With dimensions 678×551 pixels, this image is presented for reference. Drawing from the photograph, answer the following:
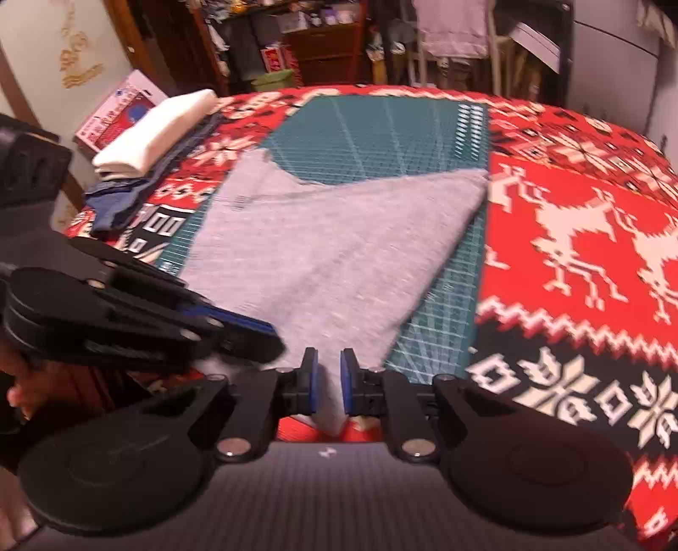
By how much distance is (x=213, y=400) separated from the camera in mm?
74

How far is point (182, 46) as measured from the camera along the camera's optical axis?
198.3 centimetres

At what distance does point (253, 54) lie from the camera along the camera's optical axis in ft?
6.764

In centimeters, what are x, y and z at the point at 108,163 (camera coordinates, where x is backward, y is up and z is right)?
(-39.1, 18.1, -34.9)

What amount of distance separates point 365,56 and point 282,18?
0.608 metres

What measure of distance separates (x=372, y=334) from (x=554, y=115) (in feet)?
1.524

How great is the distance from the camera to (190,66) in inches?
84.13

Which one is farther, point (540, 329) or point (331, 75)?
point (331, 75)

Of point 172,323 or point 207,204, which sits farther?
point 207,204

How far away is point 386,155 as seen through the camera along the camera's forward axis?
33.0 centimetres

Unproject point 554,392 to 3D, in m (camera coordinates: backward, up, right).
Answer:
(-0.149, -0.071, 0.141)

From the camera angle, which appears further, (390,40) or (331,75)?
(331,75)

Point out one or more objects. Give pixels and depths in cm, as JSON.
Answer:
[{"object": "red patterned blanket", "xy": [593, 237], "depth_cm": 20.7}]

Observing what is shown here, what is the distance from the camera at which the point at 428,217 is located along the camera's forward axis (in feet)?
0.745

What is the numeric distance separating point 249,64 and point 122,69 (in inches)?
46.16

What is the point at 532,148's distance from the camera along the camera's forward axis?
302 mm

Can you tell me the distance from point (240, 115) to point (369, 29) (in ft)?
4.675

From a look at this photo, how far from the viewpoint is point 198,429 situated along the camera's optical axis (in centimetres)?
6.0
